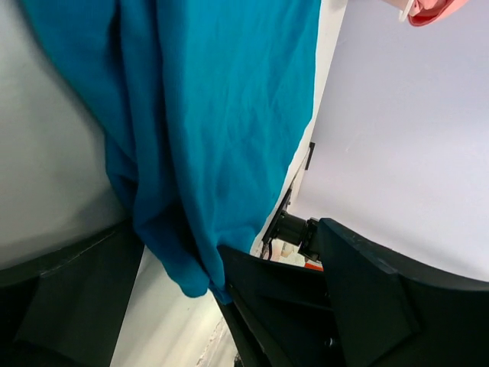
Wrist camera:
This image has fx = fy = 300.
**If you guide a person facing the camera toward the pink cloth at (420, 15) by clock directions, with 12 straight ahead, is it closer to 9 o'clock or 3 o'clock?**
9 o'clock

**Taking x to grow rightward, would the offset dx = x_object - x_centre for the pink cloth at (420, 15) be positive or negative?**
positive

